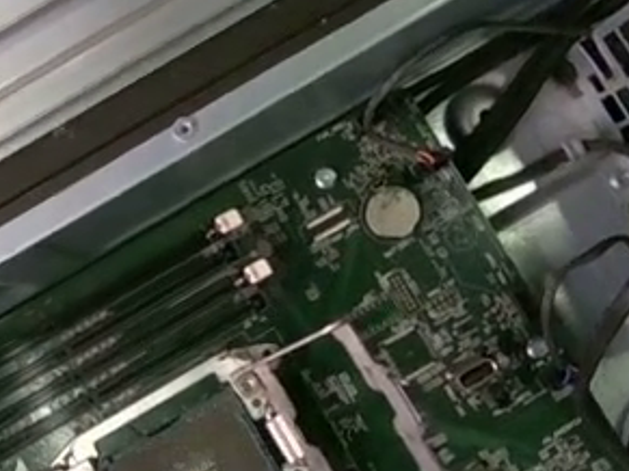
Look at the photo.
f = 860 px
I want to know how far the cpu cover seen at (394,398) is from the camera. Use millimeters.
Estimated at 316mm.
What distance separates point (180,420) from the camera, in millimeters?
Maybe 314mm.
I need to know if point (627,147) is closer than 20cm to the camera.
Nope.
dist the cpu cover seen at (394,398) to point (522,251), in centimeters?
8.0cm
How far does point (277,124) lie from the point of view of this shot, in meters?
I'd say 0.287m.
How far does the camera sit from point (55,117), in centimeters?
It's about 34.9cm away.
